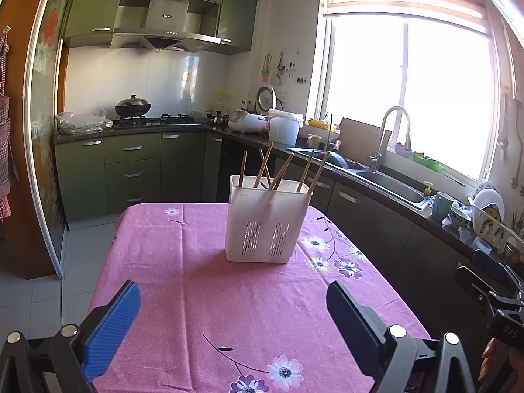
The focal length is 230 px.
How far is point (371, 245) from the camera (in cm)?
81.6
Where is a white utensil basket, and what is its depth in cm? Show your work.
Position in the image: (264, 221)
Edges: (228, 217), (302, 223)
Span in pixels = sqrt((302 - 228)^2 + (223 - 217)^2) = 74 px
Real span: about 13.7 cm
Distance from the camera = focal length * real span / span in pixels = 230 * 13.7 / 74 = 42.6 cm
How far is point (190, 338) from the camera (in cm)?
28.2
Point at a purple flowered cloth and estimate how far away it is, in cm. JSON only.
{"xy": [189, 381], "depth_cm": 22.3}
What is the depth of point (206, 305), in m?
0.339
